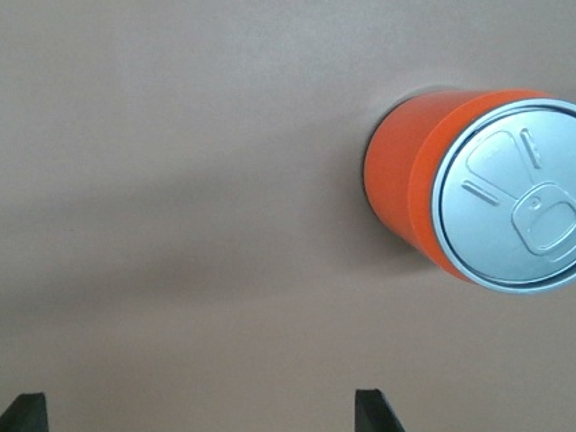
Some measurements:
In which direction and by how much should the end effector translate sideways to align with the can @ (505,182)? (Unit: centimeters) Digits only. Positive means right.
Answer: 23.4
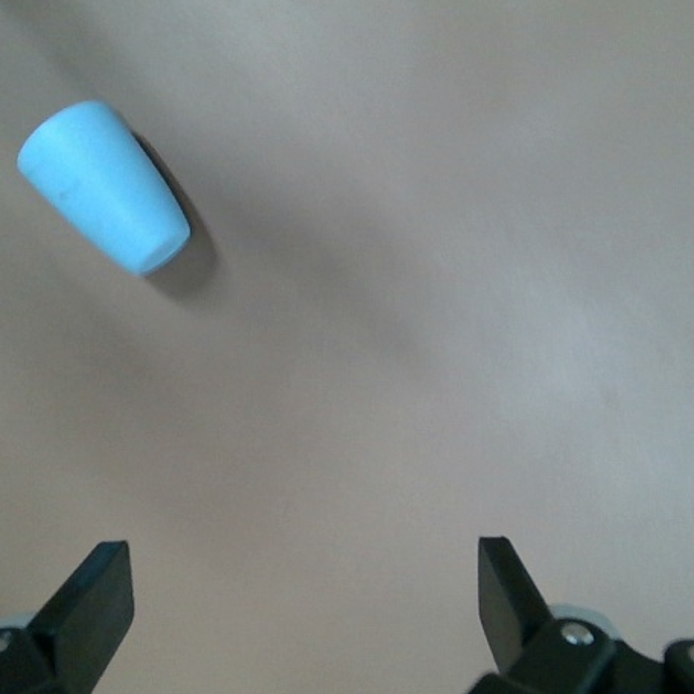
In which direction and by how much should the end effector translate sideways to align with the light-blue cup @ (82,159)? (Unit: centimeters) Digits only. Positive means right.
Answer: -15.9
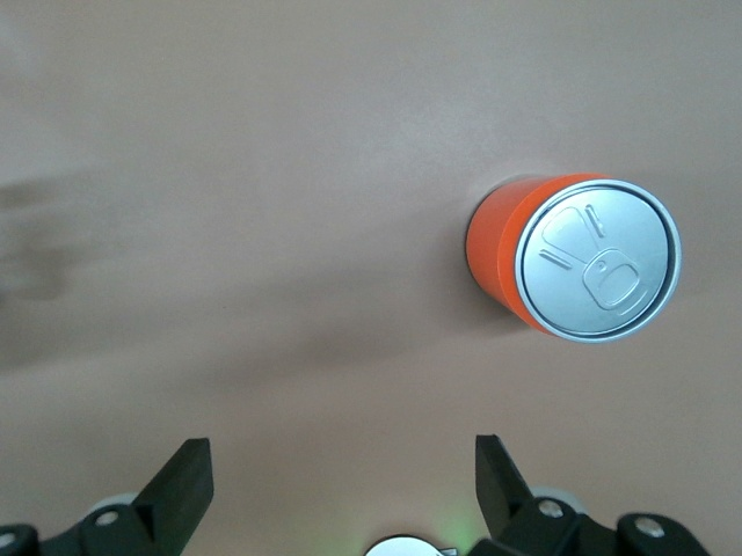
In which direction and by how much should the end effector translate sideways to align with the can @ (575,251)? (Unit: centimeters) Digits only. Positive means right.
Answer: 21.3
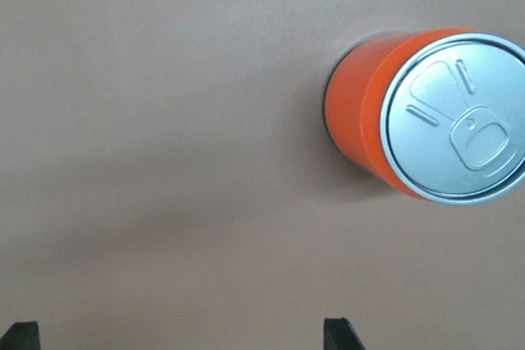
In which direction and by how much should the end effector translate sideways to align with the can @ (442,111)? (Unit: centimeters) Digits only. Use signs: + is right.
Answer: 23.0
